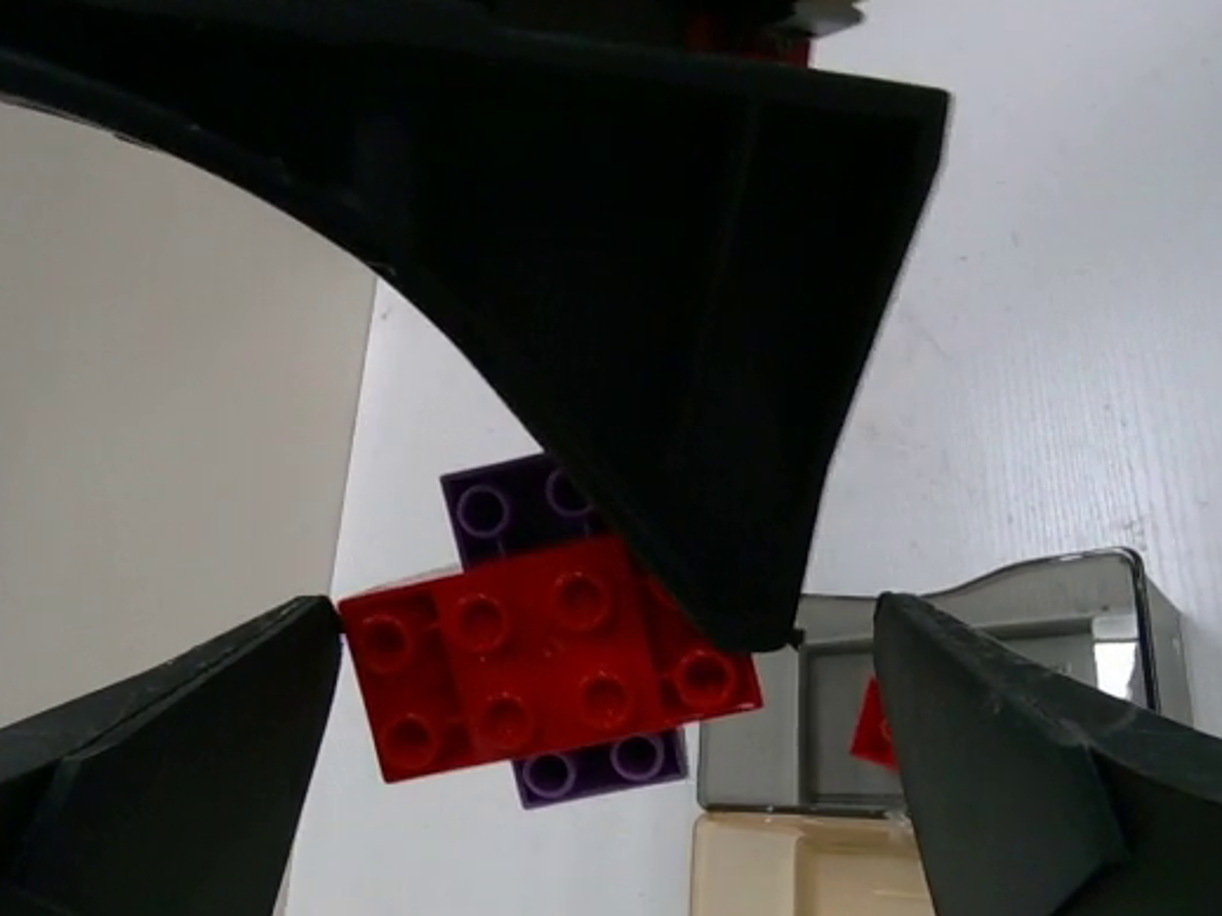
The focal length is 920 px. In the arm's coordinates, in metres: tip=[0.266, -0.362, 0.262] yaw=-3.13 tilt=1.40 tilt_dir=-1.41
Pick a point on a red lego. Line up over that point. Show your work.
Red lego: at (552, 648)
Going straight down, the gripper lands at: (599, 615)
Offset right in the image ≈ -0.003 m
Offset up in the image ≈ -0.007 m
Image right, in the arm's axes = (cos(yaw), sin(yaw)) = (cos(-3.13), sin(-3.13)) = (-1.000, -0.012)
Image up, in the arm's axes = (-sin(yaw), cos(yaw)) = (0.012, -1.000)
Move = offset right × image right + offset up × image up = -0.003 × (-1.000, -0.012) + (-0.007) × (0.012, -1.000) = (0.003, 0.007) m
Goal = tip + move = (0.266, -0.362) + (0.003, 0.007) = (0.269, -0.355) m
Distance to move = √(0.003² + 0.007²) = 0.008 m
Lined up before the move (within 0.02 m)? 0.008 < 0.02, so yes
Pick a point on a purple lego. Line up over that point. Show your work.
Purple lego: at (653, 759)
Going straight down, the gripper lands at: (599, 615)
Offset right in the image ≈ -0.007 m, ignoring height (the point only appears right of the landing spot because of the viewpoint)
Offset up in the image ≈ -0.019 m
Image right, in the arm's axes = (cos(yaw), sin(yaw)) = (cos(-3.13), sin(-3.13)) = (-1.000, -0.012)
Image up, in the arm's axes = (-sin(yaw), cos(yaw)) = (0.012, -1.000)
Move = offset right × image right + offset up × image up = -0.007 × (-1.000, -0.012) + (-0.019) × (0.012, -1.000) = (0.007, 0.019) m
Goal = tip + move = (0.266, -0.362) + (0.007, 0.019) = (0.273, -0.343) m
Distance to move = √(0.007² + 0.019²) = 0.02025 m
Lined up before the move (within 0.02 m)? 0.02025 ≥ 0.02, so no
